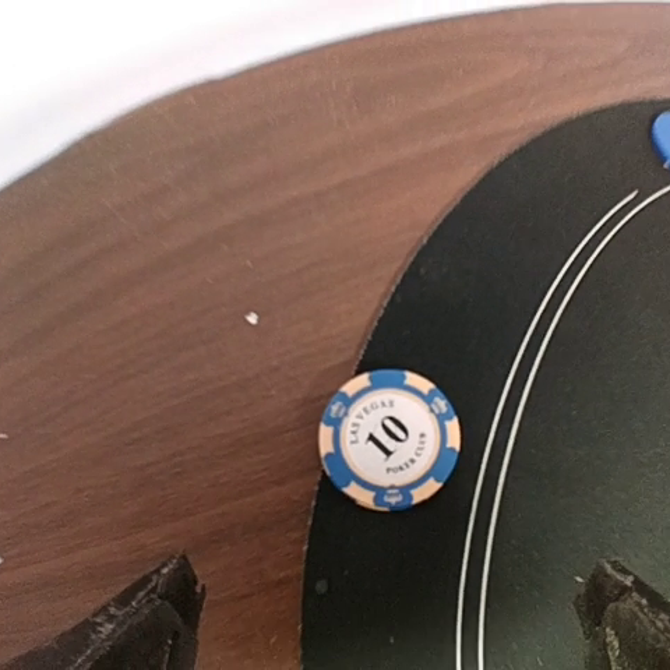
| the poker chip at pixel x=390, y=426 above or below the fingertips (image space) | above |
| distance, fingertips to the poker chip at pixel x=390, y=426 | 5.0 cm |
